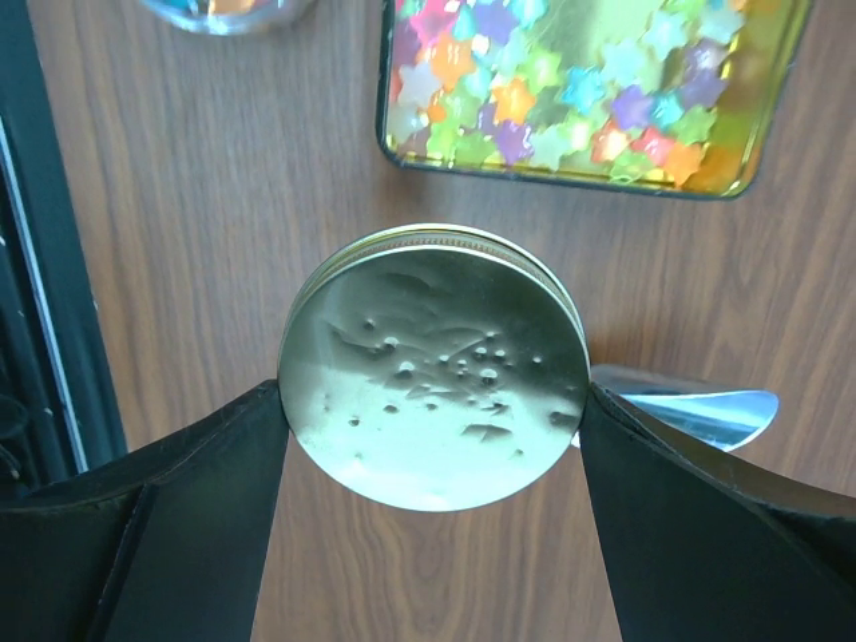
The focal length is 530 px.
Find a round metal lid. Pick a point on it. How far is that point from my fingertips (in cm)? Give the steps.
Where the fingertips would meet: at (433, 392), depth ~ 14.9 cm
Round metal lid: at (435, 357), depth ~ 13.5 cm
Ahead = object depth - fingertip depth = 13.5 - 14.9 = -1.4 cm
Right of the fingertips ~ 0.1 cm
Down from the fingertips ~ -1.1 cm
Total distance = sqrt(ahead**2 + right**2 + down**2) = sqrt((-1.4)**2 + 0.1**2 + (-1.1)**2) = 1.8 cm
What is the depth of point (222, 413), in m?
0.116
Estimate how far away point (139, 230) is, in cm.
26.7
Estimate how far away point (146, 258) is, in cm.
27.3
